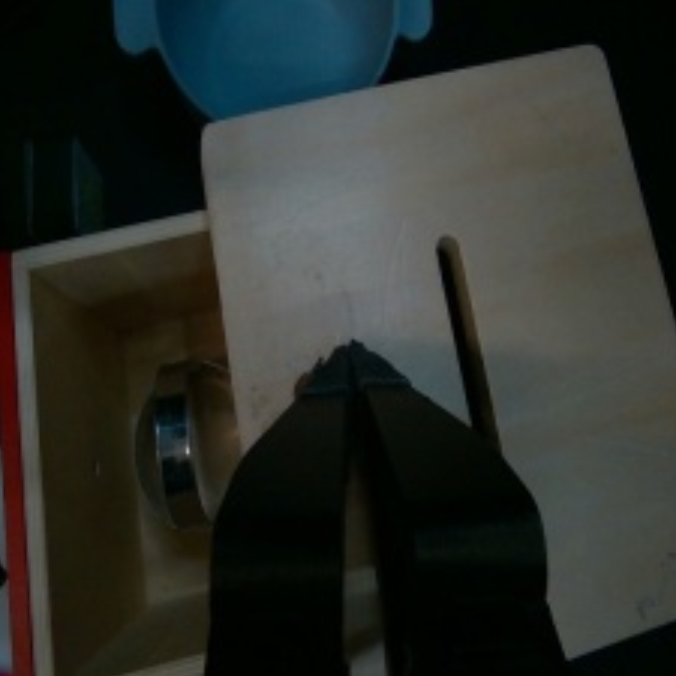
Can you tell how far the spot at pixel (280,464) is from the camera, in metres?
Seen from the camera, the spot at pixel (280,464) lies at a depth of 0.088 metres.

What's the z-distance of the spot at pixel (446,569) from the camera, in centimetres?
The depth of the spot at pixel (446,569) is 7.1 centimetres.

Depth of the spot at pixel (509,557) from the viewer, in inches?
From the lens, the spot at pixel (509,557) is about 2.8 inches away.

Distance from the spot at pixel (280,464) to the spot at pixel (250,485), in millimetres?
Going straight from the spot at pixel (250,485) to the spot at pixel (280,464) covers 8 millimetres.

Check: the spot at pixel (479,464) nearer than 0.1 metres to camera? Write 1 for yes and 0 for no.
1

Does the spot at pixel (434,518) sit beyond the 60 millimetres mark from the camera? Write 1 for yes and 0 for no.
1

